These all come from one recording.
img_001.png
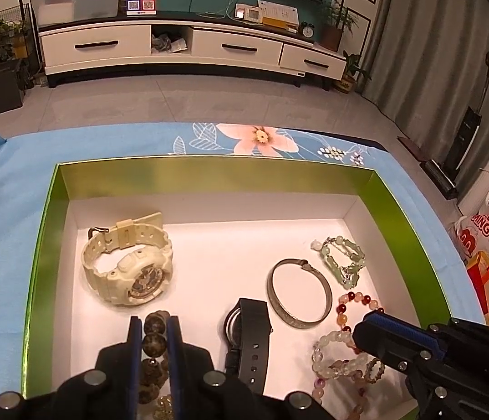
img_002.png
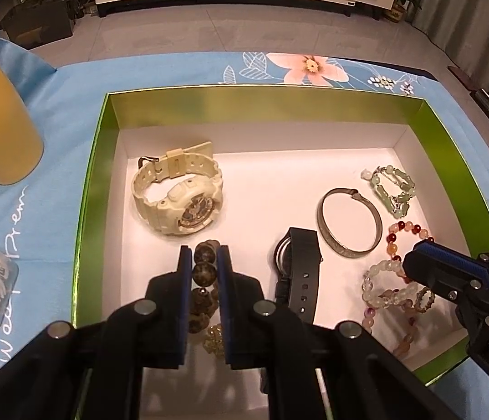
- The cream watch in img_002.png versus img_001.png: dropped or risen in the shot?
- Risen
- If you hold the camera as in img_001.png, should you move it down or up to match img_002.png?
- Down
